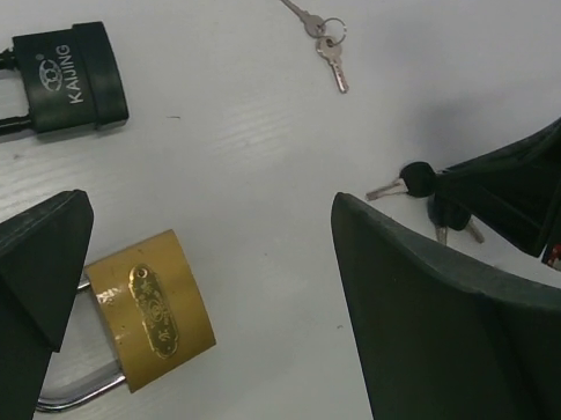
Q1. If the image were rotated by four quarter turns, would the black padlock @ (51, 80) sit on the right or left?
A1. Left

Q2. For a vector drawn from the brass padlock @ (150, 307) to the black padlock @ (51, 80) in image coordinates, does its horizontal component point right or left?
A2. Left

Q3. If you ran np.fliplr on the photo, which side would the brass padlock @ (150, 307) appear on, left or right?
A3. Right

